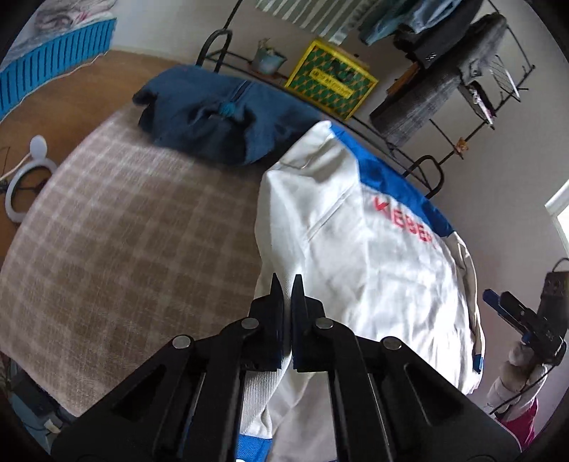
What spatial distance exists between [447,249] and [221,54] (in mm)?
1288

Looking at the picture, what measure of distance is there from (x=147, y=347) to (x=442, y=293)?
1.883 ft

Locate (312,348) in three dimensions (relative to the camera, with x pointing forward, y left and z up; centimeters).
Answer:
(7.1, -1.0, -4.5)

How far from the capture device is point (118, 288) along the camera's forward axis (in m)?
0.17

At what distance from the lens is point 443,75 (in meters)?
0.55

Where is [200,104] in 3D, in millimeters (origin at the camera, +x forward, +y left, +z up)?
(288, 132, 191)

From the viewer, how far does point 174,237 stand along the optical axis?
232mm

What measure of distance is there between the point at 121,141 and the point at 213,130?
16.1 centimetres

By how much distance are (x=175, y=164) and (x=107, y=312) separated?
0.22 metres

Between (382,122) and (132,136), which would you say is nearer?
(132,136)

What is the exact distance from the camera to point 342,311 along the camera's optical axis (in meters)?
0.24

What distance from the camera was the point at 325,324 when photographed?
0.08 meters

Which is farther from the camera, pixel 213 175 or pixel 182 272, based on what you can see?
pixel 213 175

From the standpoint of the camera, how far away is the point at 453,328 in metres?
0.37

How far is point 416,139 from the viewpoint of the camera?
126.0 centimetres

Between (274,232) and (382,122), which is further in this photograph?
(382,122)

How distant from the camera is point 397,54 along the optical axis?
0.78 meters
